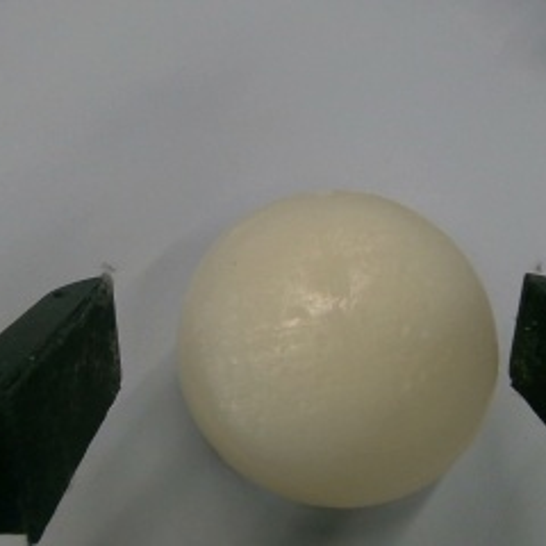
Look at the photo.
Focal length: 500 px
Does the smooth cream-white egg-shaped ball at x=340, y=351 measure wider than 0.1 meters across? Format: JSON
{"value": false}
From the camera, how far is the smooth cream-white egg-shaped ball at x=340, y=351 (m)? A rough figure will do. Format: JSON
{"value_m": 0.09}
